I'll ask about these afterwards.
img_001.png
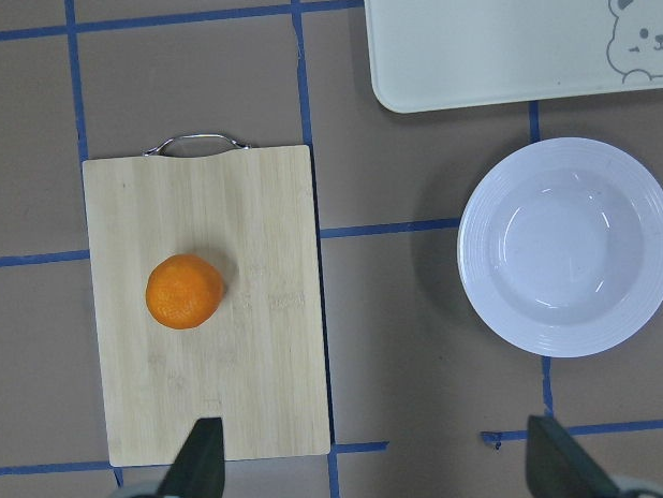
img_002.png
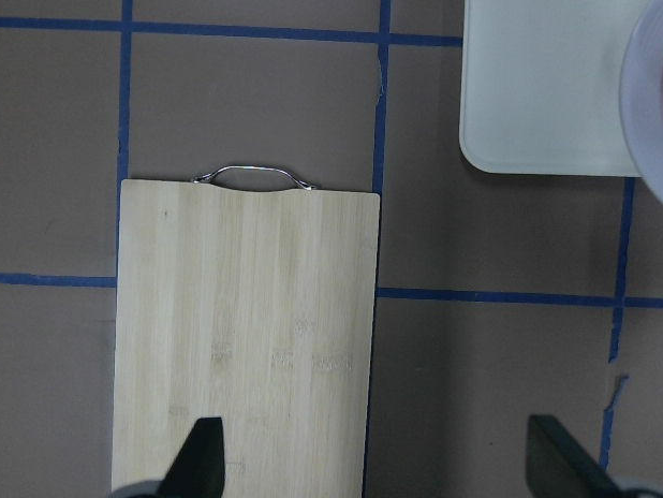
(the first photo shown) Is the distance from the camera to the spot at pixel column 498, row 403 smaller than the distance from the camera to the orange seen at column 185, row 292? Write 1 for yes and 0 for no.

0

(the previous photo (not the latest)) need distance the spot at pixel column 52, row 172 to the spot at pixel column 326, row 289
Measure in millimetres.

325 mm or so.

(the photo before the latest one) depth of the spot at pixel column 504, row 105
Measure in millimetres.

About 529 mm from the camera.

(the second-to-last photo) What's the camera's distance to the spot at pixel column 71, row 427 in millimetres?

555 mm from the camera.

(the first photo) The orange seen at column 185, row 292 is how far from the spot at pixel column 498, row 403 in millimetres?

It's about 354 mm.

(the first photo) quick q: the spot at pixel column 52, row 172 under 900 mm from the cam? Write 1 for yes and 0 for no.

1

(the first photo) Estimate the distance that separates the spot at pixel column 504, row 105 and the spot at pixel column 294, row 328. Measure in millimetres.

My estimate is 327 mm.

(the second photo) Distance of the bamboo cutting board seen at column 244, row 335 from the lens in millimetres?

Roughly 475 mm from the viewpoint.

